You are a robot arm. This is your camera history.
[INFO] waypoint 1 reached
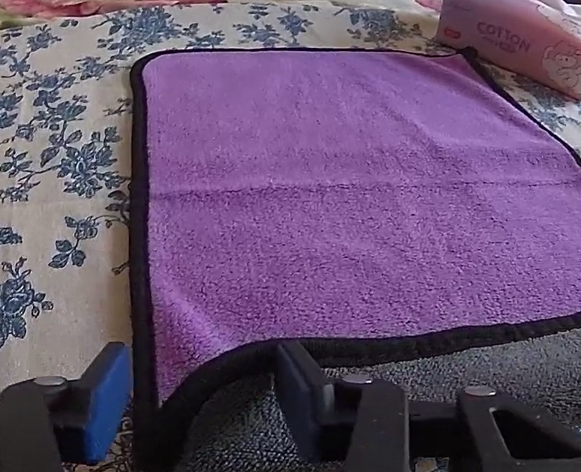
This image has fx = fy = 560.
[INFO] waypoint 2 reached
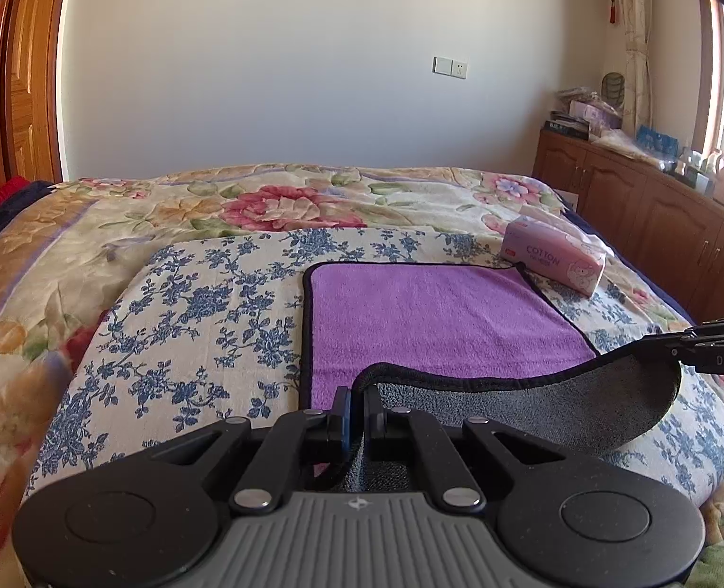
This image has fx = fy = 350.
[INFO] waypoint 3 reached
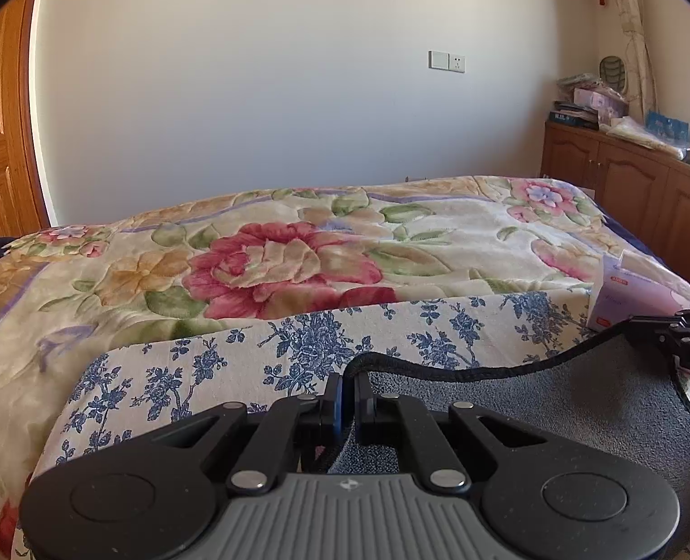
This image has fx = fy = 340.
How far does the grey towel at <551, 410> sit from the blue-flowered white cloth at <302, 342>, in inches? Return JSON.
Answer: {"result_in": 7.7}
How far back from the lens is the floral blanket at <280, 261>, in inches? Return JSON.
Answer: {"result_in": 17.7}
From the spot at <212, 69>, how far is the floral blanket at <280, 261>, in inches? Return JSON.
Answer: {"result_in": 44.0}
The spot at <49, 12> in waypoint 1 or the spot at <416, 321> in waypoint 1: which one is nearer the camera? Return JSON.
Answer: {"result": "spot at <416, 321> in waypoint 1"}
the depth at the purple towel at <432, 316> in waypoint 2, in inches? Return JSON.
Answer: {"result_in": 13.1}
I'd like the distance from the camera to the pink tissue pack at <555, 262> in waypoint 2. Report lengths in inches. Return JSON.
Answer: {"result_in": 17.1}
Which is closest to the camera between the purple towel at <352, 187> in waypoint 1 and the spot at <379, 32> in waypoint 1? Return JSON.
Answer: {"result": "purple towel at <352, 187> in waypoint 1"}
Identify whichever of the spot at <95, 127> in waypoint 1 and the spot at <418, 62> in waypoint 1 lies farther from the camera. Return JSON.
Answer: {"result": "spot at <418, 62> in waypoint 1"}
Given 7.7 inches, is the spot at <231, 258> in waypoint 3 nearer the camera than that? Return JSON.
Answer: {"result": false}
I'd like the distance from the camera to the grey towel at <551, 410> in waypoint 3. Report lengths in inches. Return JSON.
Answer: {"result_in": 6.8}
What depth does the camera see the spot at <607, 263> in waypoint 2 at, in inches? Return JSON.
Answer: {"result_in": 23.5}
